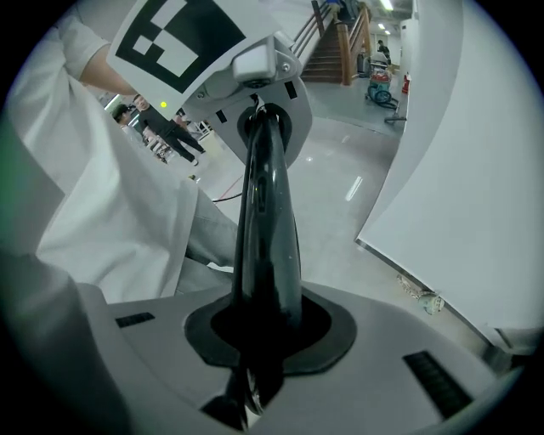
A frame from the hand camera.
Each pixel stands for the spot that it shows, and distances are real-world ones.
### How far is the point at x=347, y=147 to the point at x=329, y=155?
27cm

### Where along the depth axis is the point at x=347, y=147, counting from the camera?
Around 130cm.

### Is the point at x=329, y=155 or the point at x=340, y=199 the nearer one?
The point at x=340, y=199 is in front.

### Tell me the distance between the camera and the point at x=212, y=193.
I'd say 161cm.

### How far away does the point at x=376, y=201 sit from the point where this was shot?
86cm or so.

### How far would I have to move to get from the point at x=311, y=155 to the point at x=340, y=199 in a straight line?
I get 66cm.

